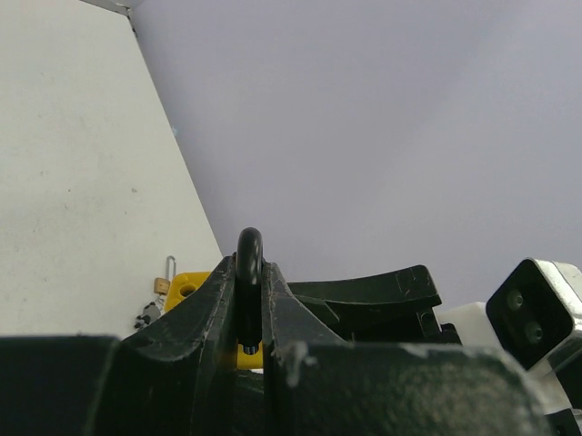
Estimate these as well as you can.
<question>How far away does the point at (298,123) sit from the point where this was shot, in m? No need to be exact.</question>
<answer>0.82m.</answer>
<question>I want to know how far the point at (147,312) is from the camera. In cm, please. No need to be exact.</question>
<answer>63cm.</answer>
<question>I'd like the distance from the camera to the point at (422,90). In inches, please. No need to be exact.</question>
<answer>29in.</answer>
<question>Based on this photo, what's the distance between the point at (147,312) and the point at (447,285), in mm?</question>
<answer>567mm.</answer>
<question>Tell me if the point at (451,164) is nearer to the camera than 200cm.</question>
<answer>Yes.</answer>
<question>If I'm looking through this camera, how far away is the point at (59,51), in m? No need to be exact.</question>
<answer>0.65m.</answer>
